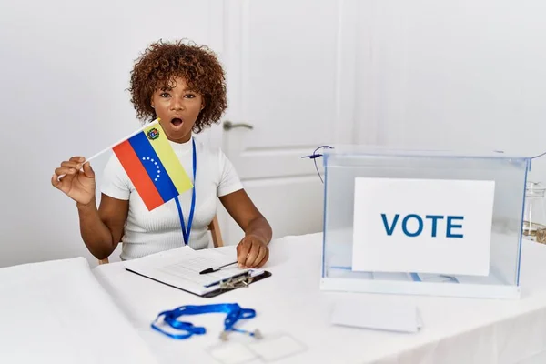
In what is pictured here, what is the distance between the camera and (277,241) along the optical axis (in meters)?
1.49

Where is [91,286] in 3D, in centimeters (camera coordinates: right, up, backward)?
(-33, -19, -102)

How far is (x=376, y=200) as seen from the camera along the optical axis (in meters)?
1.09

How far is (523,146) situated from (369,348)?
5.70 ft

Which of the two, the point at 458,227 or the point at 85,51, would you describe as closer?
the point at 458,227

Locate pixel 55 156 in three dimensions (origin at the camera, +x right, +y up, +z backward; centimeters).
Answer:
(-86, 10, -223)

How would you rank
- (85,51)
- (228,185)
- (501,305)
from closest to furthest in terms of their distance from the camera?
(501,305) < (228,185) < (85,51)

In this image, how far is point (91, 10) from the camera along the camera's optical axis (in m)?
2.25

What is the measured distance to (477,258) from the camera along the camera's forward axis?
3.58 feet

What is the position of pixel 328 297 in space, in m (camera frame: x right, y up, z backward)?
(0.11, -0.22, -1.09)

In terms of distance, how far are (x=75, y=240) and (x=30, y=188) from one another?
0.29m

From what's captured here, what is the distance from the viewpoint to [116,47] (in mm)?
2318

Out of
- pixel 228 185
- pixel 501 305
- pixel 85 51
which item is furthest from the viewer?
pixel 85 51

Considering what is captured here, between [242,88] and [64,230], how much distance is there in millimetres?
1058

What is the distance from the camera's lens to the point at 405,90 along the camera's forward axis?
286 centimetres

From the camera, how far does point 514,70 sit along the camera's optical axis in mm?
2326

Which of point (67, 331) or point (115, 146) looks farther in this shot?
point (115, 146)

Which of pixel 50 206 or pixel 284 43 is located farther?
pixel 284 43

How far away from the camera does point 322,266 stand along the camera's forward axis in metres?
1.12

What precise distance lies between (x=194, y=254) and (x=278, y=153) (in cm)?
162

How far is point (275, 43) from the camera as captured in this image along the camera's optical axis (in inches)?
111

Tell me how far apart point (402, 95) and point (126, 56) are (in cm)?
139

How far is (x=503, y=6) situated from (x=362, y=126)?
99 centimetres
